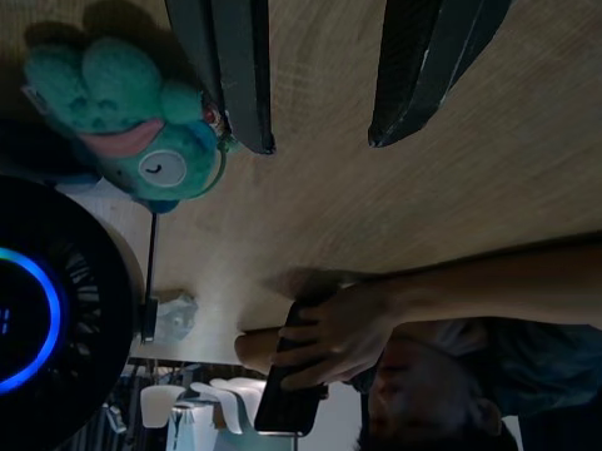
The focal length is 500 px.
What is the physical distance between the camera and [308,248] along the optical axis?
465 millimetres

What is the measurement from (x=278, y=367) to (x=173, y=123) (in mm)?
388

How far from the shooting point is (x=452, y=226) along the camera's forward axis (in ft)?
1.38

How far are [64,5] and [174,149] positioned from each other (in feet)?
0.25

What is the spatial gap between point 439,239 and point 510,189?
0.10m

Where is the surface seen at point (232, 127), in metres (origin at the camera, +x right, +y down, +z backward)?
(-0.013, -0.018, -0.091)

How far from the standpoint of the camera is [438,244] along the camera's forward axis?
45.7cm

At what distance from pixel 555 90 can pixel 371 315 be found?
0.32 meters

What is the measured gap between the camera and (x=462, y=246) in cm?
46.0

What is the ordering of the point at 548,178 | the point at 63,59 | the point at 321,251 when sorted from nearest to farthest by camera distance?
1. the point at 63,59
2. the point at 548,178
3. the point at 321,251

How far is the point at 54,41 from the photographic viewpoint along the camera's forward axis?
21.6 cm

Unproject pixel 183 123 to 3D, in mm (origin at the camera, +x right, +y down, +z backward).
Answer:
(-55, -48, -231)

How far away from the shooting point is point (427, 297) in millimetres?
510

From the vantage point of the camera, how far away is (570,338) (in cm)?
56.1

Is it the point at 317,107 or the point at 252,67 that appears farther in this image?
the point at 317,107

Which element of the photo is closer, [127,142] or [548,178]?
[127,142]

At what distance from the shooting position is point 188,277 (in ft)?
1.78

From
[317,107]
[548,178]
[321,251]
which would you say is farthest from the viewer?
[321,251]

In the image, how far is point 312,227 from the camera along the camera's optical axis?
418 millimetres

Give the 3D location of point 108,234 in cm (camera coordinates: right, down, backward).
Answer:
(-9.4, 0.5, -24.0)

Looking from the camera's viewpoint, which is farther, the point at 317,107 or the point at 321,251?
the point at 321,251

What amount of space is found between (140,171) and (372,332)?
35.2cm

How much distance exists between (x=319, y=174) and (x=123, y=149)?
0.463 feet
